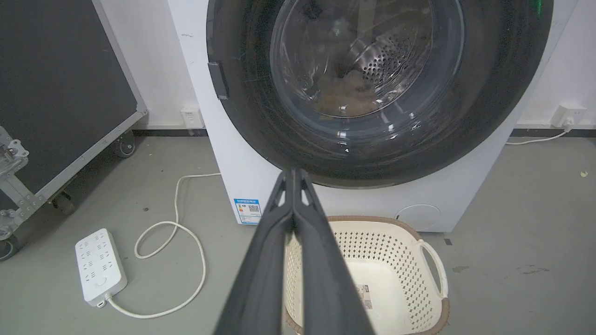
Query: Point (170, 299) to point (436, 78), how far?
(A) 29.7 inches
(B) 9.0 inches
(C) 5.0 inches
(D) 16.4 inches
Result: (A) 29.7 inches
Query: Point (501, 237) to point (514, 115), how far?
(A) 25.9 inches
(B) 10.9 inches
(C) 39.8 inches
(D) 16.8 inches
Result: (D) 16.8 inches
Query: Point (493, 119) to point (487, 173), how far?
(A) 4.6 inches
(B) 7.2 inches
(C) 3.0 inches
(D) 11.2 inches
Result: (B) 7.2 inches
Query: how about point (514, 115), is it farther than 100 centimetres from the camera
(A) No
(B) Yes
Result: (A) No
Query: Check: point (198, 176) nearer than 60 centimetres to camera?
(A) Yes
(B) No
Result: (B) No
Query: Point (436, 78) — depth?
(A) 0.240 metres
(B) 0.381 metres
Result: (B) 0.381 metres
